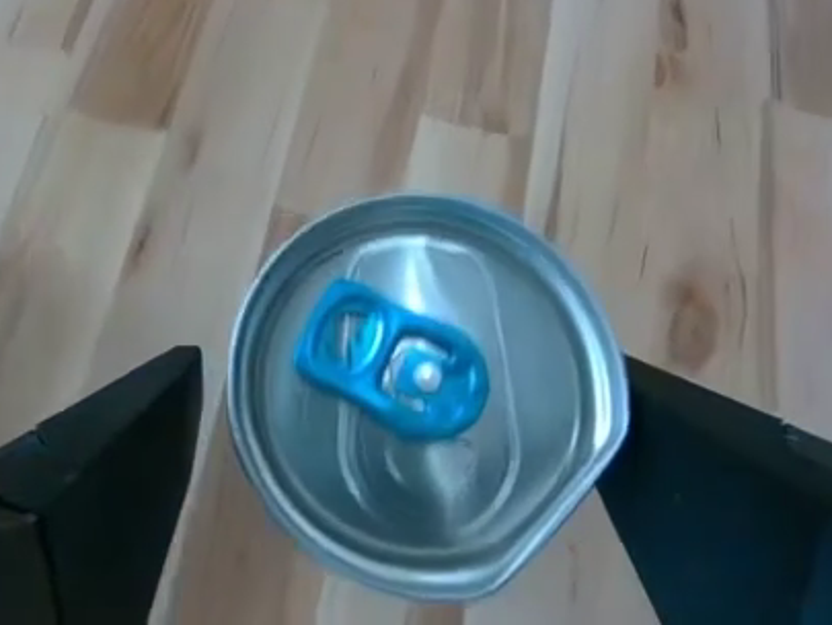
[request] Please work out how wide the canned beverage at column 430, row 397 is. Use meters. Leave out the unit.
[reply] 0.050
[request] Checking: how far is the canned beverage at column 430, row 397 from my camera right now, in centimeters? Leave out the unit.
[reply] 8.9
